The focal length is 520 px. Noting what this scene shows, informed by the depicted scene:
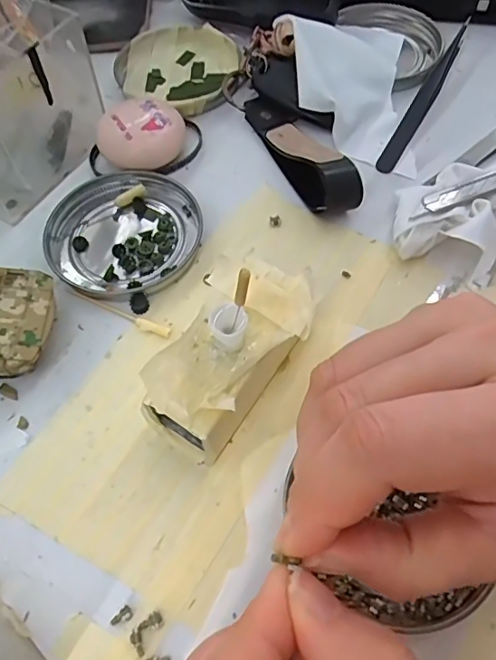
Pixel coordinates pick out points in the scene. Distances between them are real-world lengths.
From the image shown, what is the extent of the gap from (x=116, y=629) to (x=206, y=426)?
0.08 m

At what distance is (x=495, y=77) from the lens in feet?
1.09

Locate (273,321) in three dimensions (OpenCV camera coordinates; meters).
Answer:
(0.010, -0.003, 0.211)

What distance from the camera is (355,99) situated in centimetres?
30.6

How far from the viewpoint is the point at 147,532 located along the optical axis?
20.4cm

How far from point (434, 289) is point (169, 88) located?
0.21 m

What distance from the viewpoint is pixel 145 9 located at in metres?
0.36

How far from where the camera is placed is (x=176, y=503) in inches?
8.24

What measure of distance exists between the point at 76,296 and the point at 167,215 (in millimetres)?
66

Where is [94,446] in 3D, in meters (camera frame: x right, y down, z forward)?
(-0.065, 0.049, 0.222)

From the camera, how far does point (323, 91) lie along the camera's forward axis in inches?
11.54

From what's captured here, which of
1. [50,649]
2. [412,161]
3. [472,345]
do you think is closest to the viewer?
[472,345]

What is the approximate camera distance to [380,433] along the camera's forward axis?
0.12 m

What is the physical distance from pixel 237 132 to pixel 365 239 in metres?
0.10

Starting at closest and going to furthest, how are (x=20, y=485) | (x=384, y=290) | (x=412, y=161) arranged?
(x=20, y=485)
(x=384, y=290)
(x=412, y=161)

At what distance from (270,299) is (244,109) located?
0.16 m

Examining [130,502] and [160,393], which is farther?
[130,502]

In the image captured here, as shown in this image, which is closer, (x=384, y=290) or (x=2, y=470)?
(x=2, y=470)

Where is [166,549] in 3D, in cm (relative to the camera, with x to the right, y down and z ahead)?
(-3.1, 8.4, 20.1)

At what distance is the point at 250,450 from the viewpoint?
218 mm

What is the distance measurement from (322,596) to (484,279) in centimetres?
18.4

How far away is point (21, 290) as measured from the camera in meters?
0.24
